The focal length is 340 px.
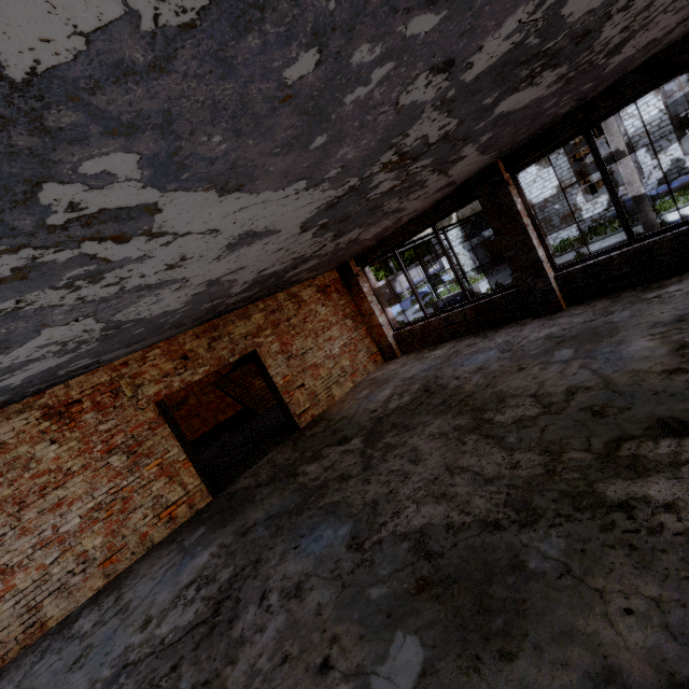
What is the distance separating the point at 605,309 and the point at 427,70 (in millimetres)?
5518

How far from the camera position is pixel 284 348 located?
8.60 m

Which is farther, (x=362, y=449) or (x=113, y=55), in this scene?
(x=362, y=449)

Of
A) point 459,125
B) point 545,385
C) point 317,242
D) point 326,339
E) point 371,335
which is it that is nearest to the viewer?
point 459,125

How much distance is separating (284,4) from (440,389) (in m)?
5.72

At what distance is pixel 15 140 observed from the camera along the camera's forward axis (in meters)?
1.20

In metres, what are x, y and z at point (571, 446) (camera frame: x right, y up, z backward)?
(2.13, -0.95, -3.23)

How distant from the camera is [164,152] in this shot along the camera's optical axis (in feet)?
5.39

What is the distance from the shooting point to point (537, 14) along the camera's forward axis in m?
2.18

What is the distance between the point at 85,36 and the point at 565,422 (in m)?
4.36

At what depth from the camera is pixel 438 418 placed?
516 cm

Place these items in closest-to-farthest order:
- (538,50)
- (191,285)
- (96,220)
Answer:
(96,220)
(538,50)
(191,285)

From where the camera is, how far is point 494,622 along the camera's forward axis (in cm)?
213

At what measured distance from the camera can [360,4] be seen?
1397 millimetres

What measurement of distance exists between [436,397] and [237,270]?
3810mm

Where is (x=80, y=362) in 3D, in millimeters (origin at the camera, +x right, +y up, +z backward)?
(-3809, -256, -4965)

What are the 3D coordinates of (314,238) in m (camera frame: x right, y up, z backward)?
(-0.43, 1.55, -5.04)

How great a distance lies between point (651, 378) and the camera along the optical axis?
11.7 ft

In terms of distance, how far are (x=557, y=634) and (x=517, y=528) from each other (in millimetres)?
811

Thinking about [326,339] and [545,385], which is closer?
[545,385]

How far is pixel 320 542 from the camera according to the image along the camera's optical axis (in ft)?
12.4

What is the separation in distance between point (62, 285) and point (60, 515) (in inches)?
195

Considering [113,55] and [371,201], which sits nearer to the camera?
[113,55]
